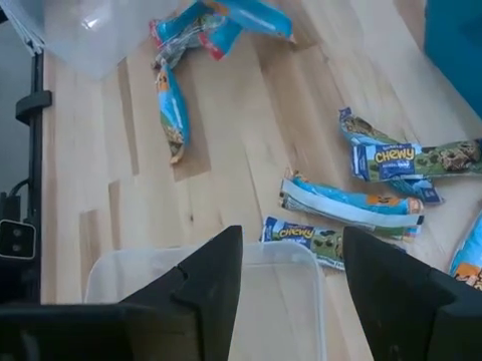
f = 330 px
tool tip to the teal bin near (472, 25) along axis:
11.7 inches.
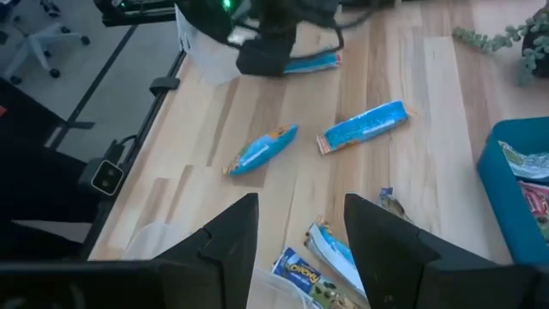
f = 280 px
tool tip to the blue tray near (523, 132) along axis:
7.7 inches.
